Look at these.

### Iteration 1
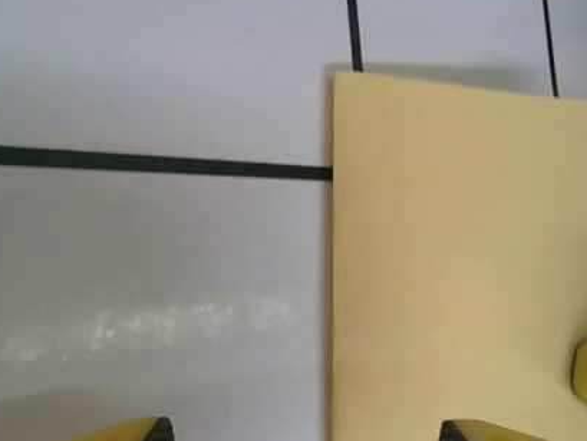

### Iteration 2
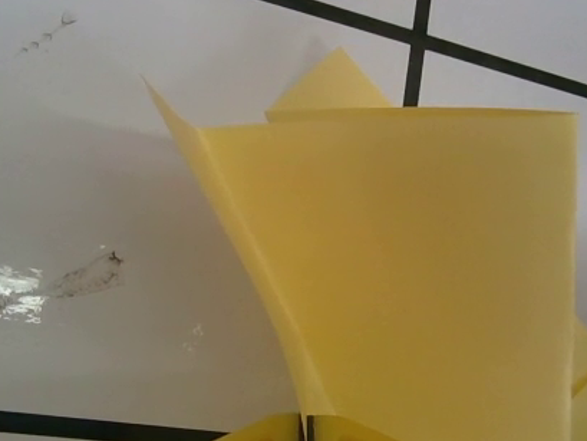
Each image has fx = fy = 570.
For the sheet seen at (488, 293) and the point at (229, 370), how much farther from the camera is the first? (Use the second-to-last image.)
35mm behind.

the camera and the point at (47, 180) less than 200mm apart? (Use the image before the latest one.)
Yes.

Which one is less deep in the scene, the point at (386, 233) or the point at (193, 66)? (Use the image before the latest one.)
The point at (193, 66) is closer to the camera.

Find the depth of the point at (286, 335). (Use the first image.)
Maybe 139mm.

